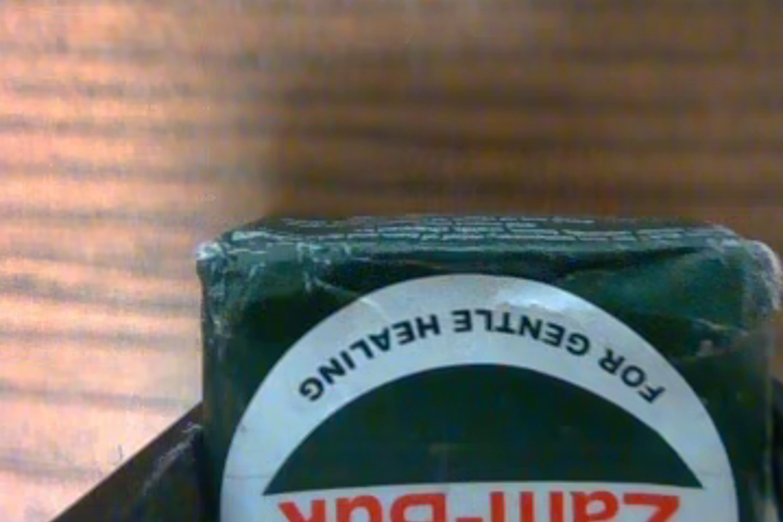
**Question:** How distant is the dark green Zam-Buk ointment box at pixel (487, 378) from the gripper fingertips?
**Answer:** That's about 27 mm.

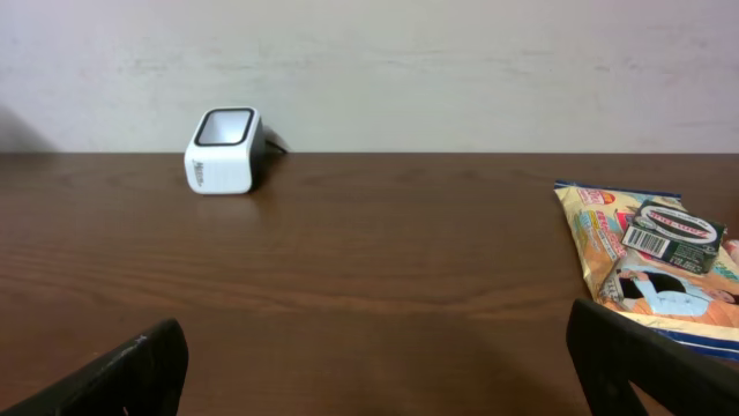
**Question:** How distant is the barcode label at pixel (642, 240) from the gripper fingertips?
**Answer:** That's about 329 mm.

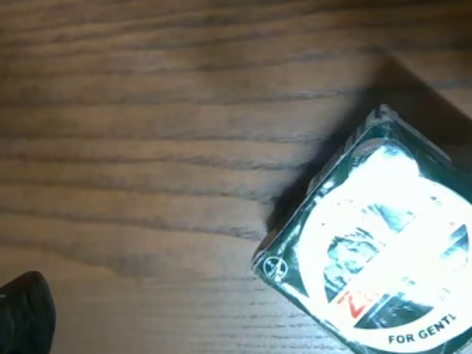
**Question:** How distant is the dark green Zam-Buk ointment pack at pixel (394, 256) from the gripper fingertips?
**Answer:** That's about 48 mm.

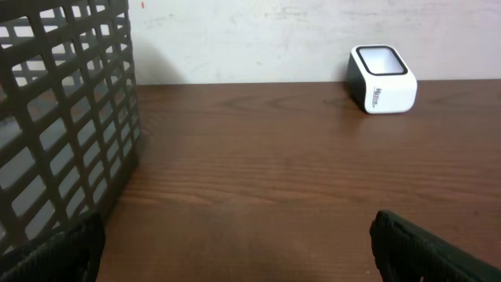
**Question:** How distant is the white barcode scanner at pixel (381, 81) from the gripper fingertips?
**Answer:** That's about 450 mm.

